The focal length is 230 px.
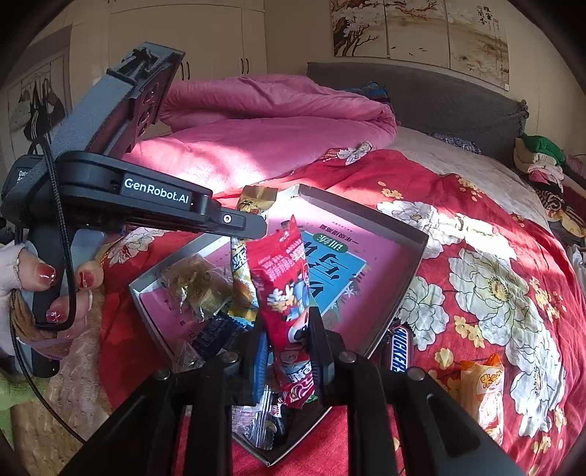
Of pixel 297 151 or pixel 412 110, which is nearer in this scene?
pixel 297 151

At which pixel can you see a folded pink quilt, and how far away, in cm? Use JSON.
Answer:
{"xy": [264, 125], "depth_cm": 57.4}

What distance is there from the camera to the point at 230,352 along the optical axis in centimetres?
8.0

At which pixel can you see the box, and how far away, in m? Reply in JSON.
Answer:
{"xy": [366, 208], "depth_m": 0.307}

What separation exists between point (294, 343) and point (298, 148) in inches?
19.39

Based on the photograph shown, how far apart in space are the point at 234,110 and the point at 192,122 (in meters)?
0.180

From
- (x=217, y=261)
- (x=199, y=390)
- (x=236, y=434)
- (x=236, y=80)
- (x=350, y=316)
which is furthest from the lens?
(x=236, y=80)

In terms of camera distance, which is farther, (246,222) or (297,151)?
(297,151)

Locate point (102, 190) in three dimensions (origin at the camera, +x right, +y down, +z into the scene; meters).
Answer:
(-0.073, -0.025, 0.061)

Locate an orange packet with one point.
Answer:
[483,391]

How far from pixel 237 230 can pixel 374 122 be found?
2.974 feet

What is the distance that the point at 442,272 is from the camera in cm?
24.6

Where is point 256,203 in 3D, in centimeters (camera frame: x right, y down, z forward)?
(-2.6, -4.0, 16.6)

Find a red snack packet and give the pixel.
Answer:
(281, 286)

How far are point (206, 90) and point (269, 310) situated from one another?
2.659 ft

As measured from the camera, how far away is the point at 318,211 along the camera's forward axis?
1.123 feet

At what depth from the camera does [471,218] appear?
1.165ft

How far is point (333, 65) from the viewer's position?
160.6 cm

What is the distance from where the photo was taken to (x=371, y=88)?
1.457 metres

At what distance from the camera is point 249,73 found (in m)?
2.027

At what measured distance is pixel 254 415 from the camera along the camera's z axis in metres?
0.109
